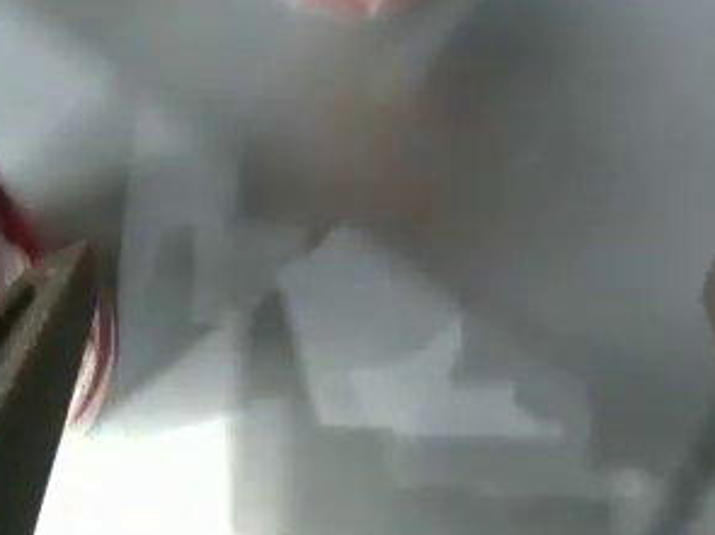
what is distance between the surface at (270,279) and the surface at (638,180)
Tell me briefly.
Somewhere around 4.4 inches.
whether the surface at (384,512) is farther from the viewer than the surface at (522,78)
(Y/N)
N.
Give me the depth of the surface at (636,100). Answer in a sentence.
That's 9.6 inches.
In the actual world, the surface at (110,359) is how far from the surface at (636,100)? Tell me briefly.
About 6.8 inches apart.
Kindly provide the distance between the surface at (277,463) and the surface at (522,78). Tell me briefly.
Roughly 5.4 inches in a straight line.
